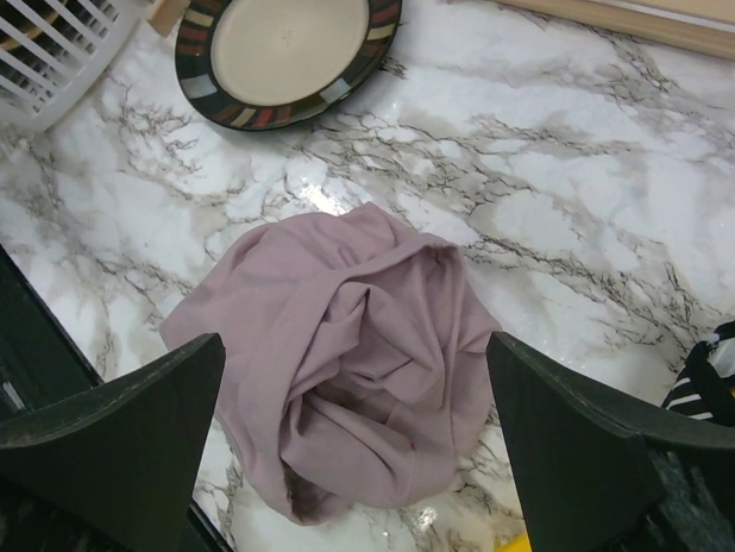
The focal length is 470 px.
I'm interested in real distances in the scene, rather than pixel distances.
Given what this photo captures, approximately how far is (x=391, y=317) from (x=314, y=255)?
8.2 centimetres

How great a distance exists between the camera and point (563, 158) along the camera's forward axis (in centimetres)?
35.3

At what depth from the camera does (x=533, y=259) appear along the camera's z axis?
0.341 m

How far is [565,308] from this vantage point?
1.069ft

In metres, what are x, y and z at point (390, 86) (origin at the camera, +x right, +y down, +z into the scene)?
(0.020, -0.166, 0.410)

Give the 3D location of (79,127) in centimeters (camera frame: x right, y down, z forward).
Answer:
(-30.9, -15.9, 50.0)

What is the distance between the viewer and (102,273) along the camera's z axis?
443 mm

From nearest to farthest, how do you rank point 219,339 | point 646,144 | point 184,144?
point 219,339, point 646,144, point 184,144

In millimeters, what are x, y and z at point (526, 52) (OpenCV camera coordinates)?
(131, -184, 383)

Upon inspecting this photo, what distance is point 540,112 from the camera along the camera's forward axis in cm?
36.7

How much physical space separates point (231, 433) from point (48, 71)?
1.338 feet

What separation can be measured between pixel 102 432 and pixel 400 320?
21.1 centimetres

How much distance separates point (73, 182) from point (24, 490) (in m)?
0.507

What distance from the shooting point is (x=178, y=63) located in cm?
44.8

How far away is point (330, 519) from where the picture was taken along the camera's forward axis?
0.330 meters

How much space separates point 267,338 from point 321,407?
5.7 centimetres

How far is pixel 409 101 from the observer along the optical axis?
40.1cm

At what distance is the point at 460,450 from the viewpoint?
0.318 m

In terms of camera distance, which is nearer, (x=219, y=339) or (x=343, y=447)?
(x=219, y=339)

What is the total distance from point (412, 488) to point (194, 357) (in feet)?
0.628

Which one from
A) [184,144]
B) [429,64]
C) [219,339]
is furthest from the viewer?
[184,144]

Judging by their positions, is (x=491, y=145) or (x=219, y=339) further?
(x=491, y=145)

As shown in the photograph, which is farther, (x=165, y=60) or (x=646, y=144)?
(x=165, y=60)
